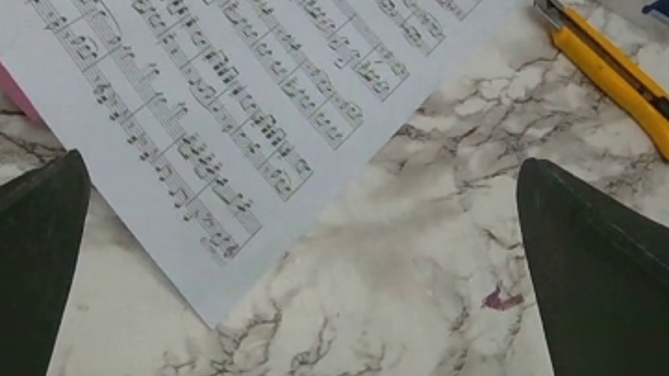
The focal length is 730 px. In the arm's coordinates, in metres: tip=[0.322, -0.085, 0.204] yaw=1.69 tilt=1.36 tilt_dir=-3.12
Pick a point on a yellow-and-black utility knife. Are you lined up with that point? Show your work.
Yellow-and-black utility knife: pixel (610, 69)
Going straight down, the gripper lands at: (128, 312)
Error right in the image ≈ 0.281 m
Error up in the image ≈ 0.167 m
Image right, in the arm's axes = (cos(yaw), sin(yaw)) = (cos(1.69), sin(1.69)) = (-0.119, 0.993)
Image up, in the arm's axes = (-sin(yaw), cos(yaw)) = (-0.993, -0.119)
Move = error right × image right + error up × image up = 0.281 × (-0.119, 0.993) + 0.167 × (-0.993, -0.119) = (-0.199, 0.259) m
Target = tip + move = (0.322, -0.085) + (-0.199, 0.259) = (0.123, 0.174) m
Distance to move = √((-0.199)² + 0.259²) = 0.327 m
Lined up (within 0.02 m)? 0.327 ≥ 0.02, so no
